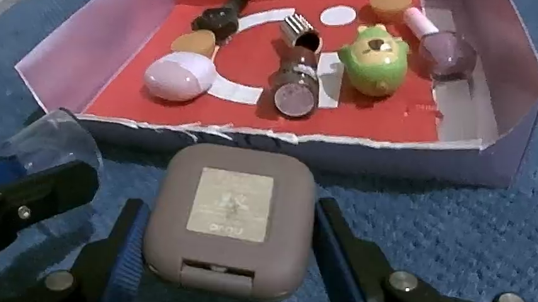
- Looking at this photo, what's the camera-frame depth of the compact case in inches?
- Approximately 4.1 inches.
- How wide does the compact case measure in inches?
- Approximately 1.8 inches.
